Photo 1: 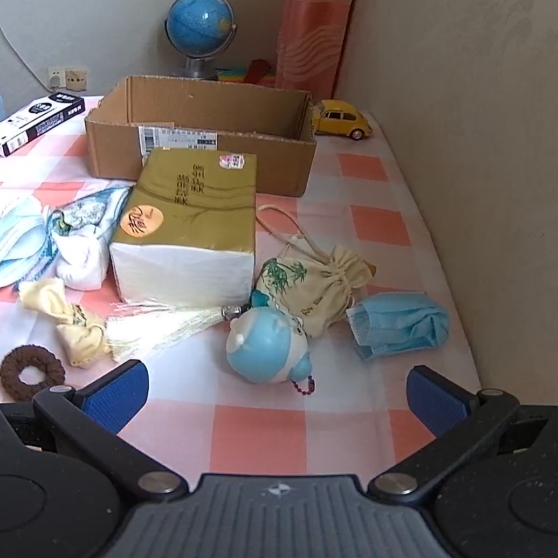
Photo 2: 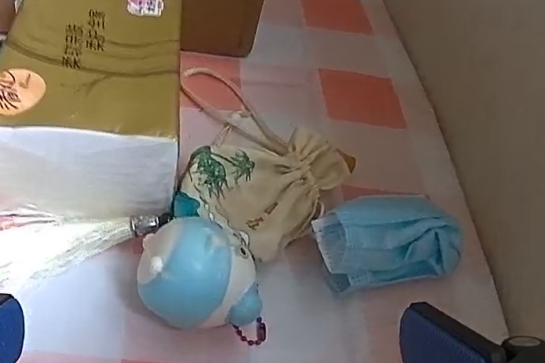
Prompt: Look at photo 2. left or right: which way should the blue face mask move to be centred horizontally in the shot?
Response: left

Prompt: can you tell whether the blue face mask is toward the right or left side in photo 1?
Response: right

